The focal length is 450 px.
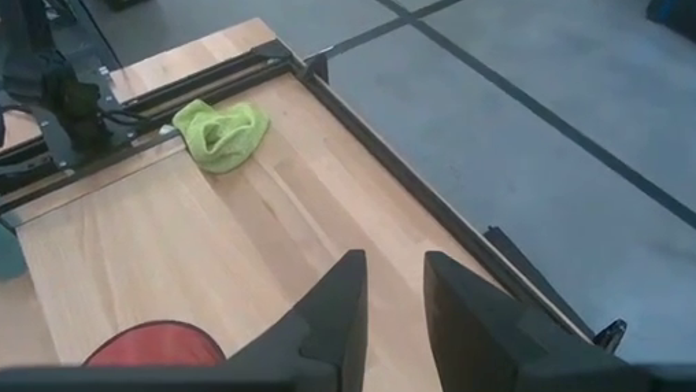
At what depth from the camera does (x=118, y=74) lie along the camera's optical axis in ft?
2.847

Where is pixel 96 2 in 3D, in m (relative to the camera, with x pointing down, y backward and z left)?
(-1.132, -2.650, 1.464)

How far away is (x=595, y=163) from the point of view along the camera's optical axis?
183.6 centimetres

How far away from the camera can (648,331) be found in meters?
1.403

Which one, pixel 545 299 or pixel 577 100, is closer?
pixel 545 299

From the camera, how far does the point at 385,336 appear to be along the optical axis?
56.2 centimetres

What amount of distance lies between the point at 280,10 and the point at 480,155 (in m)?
1.499

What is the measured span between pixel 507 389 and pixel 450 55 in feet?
7.973

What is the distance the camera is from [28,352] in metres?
0.559

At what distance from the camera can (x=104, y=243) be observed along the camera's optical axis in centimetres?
47.8

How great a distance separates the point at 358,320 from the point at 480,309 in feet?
0.068

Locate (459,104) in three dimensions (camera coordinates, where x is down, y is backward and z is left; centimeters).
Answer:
(-42.7, -207.6, -52.6)

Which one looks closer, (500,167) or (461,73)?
(500,167)

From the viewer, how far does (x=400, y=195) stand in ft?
2.270

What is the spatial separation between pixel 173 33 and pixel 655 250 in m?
2.502

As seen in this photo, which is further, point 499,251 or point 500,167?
point 500,167

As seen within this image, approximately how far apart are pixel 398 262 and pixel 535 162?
1434 millimetres

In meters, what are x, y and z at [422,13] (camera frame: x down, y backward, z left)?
(-1.050, -2.549, -0.432)

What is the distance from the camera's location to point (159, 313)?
0.432m

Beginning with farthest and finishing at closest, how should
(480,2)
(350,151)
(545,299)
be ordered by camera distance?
(480,2) > (350,151) > (545,299)

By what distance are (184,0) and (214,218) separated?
8.523ft

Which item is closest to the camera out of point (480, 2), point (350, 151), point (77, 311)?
point (77, 311)

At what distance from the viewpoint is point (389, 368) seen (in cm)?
53.8
